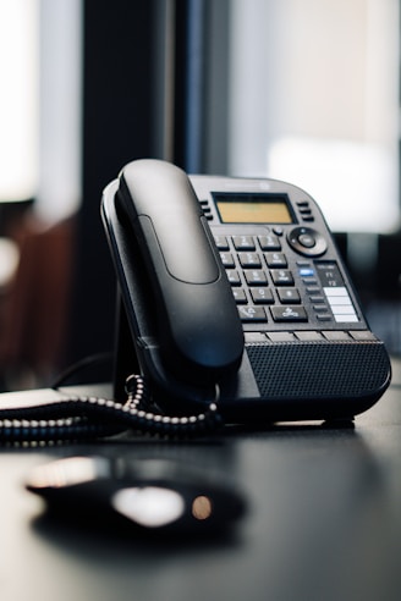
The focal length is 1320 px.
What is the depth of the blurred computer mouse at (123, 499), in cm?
62.7
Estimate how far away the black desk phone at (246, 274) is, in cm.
86.4
